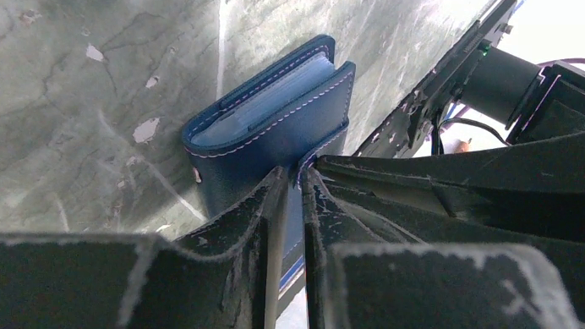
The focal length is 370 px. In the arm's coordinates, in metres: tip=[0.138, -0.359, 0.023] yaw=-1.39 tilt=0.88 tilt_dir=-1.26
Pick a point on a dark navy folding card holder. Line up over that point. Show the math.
Dark navy folding card holder: at (277, 122)
Spot straight below the gripper: (258, 147)
Offset right in the picture ≈ -0.004 m
Offset up in the picture ≈ 0.030 m
Picture right, in the arm's axes = (cos(yaw), sin(yaw)) = (cos(-1.39), sin(-1.39)) = (0.180, -0.984)
Picture up, in the arm's axes = (-sin(yaw), cos(yaw)) = (0.984, 0.180)
Move = offset right × picture right + offset up × picture up = -0.004 × (0.180, -0.984) + 0.030 × (0.984, 0.180) = (0.029, 0.009) m
Target = tip + move = (0.138, -0.359) + (0.029, 0.009) = (0.167, -0.350) m
Length of the move = √(0.029² + 0.009²) = 0.030 m
Already lined up (within 0.02 m)? 0.030 ≥ 0.02, so no
